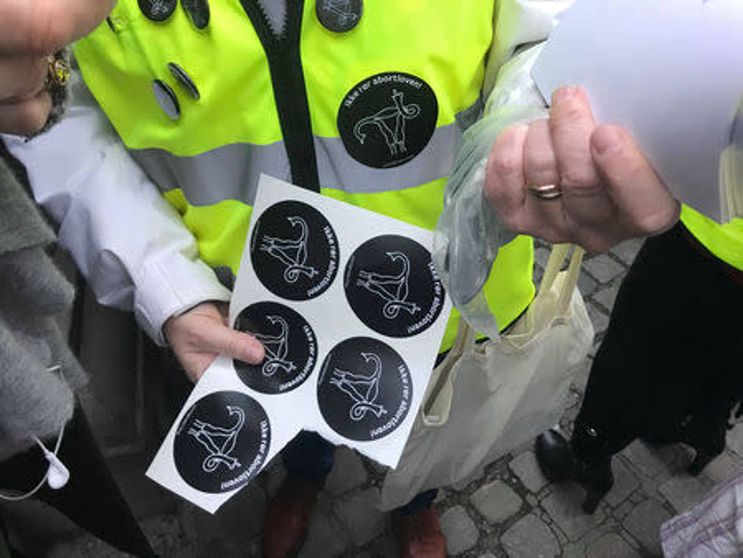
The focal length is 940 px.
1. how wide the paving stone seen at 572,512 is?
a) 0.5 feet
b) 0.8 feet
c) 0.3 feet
c
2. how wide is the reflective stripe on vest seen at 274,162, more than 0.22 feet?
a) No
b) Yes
a
